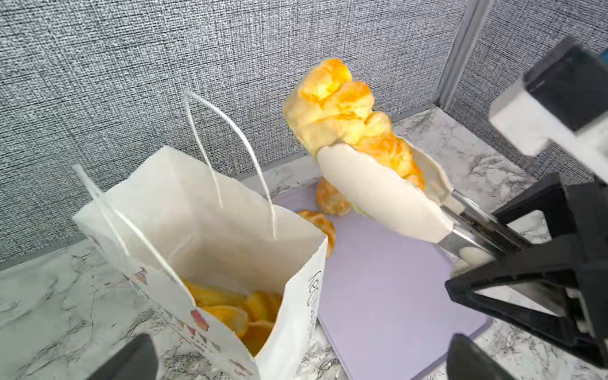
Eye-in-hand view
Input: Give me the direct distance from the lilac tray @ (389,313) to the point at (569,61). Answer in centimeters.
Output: About 43.5 centimeters.
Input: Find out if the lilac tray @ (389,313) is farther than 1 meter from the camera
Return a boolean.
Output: False
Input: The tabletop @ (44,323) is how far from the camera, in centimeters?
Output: About 46.5 centimeters.
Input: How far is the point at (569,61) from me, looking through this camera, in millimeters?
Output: About 133 millimeters.
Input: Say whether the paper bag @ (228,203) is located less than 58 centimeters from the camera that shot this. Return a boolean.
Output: True
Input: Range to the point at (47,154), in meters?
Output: About 0.474 meters.
